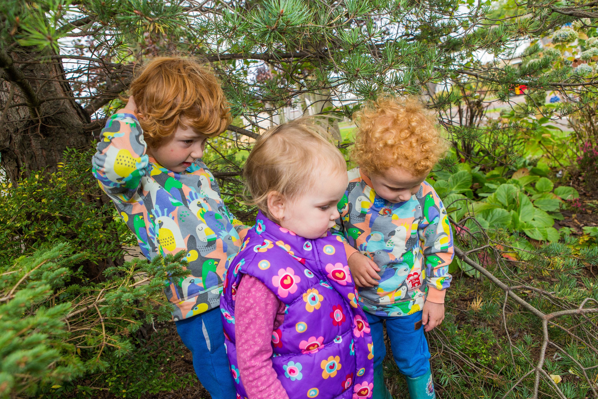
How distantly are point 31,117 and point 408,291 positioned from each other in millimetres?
2111

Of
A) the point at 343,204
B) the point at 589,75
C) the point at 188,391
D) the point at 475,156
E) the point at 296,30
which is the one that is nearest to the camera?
the point at 296,30

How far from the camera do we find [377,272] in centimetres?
155

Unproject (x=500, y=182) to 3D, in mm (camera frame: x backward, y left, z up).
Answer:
(-4176, -2310, 190)

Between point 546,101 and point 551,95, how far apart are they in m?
0.97

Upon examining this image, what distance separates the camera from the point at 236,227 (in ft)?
5.26

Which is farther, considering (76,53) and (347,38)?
(76,53)

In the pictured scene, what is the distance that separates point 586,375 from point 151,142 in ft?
6.42

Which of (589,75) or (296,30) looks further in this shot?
(589,75)

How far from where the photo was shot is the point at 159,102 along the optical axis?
127 cm

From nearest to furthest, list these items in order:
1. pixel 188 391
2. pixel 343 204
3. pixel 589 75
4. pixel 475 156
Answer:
pixel 343 204 < pixel 188 391 < pixel 589 75 < pixel 475 156

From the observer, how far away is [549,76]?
6.78 feet

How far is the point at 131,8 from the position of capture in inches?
37.0

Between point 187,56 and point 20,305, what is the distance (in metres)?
1.25

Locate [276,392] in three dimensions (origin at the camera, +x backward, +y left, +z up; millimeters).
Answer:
(-1071, 68, -569)

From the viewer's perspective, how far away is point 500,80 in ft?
7.19

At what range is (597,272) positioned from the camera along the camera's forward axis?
2.73m

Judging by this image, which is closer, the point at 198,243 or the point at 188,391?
the point at 198,243

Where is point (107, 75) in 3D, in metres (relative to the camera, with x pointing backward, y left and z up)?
(-1.82, 0.96, 0.62)

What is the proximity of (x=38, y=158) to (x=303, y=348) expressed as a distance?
1.89 meters

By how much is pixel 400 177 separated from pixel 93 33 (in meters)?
1.18

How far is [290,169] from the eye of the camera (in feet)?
3.79

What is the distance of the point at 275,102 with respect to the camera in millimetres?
2037
